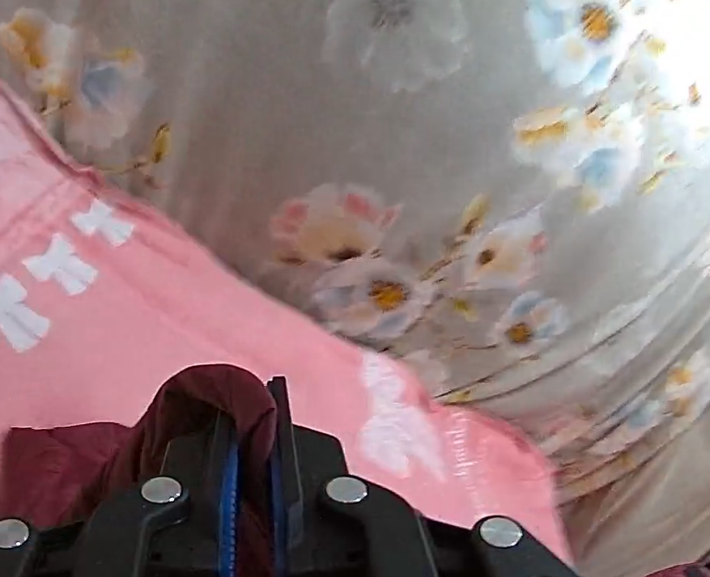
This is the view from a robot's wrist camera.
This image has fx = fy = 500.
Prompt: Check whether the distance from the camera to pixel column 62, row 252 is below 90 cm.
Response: Yes

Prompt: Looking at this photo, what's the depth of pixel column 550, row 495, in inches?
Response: ~41 in

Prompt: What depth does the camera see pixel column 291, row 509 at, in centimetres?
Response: ~8 cm

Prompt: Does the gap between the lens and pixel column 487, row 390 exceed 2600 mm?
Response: No

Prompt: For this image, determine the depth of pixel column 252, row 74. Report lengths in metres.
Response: ~0.66 m

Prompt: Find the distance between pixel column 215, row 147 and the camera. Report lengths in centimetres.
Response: ~73 cm

